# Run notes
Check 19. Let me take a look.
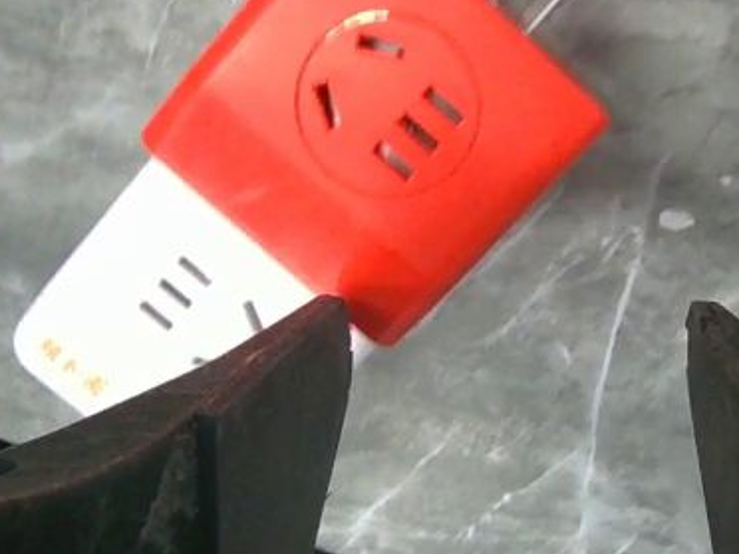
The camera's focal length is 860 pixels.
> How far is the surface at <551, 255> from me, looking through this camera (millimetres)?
213 mm
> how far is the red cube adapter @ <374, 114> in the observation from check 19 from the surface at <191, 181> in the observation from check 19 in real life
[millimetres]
34 mm
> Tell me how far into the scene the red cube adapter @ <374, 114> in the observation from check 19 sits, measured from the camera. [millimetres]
145 mm
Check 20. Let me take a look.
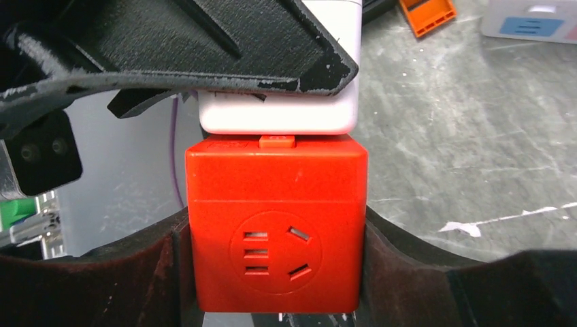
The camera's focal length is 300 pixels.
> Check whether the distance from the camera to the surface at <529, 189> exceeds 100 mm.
yes
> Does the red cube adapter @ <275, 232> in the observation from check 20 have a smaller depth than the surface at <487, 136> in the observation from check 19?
yes
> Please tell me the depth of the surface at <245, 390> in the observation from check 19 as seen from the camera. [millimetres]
105 mm
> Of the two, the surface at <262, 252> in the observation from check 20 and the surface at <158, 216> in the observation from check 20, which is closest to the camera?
the surface at <262, 252> in the observation from check 20
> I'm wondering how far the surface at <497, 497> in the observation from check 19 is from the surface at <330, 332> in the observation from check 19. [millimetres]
128 mm
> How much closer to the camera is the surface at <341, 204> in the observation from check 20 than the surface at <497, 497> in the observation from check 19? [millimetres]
155 mm
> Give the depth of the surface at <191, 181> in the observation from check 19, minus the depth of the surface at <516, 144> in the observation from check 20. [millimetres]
-89 mm
